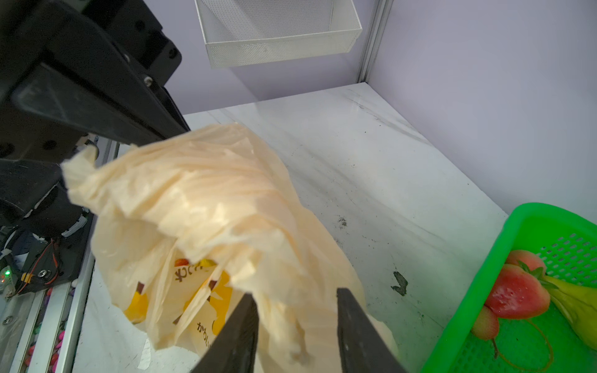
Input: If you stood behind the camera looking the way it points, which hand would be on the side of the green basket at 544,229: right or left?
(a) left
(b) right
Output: (b)
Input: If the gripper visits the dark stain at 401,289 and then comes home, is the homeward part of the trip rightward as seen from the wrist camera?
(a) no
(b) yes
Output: (a)
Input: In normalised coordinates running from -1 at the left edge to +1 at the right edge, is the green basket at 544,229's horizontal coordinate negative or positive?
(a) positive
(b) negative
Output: (a)
